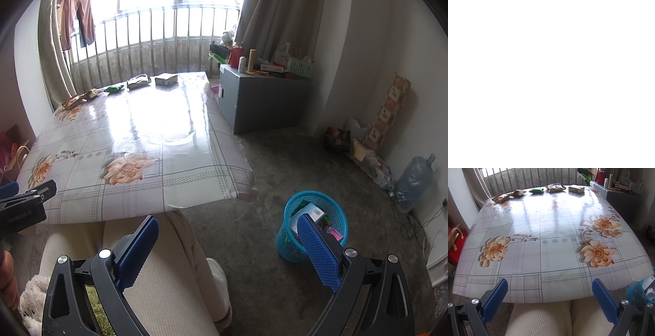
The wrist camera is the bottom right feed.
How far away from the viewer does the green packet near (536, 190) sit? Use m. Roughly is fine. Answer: approximately 0.48 meters
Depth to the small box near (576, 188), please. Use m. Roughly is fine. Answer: approximately 0.46 meters
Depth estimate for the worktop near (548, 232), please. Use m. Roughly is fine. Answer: approximately 0.28 meters
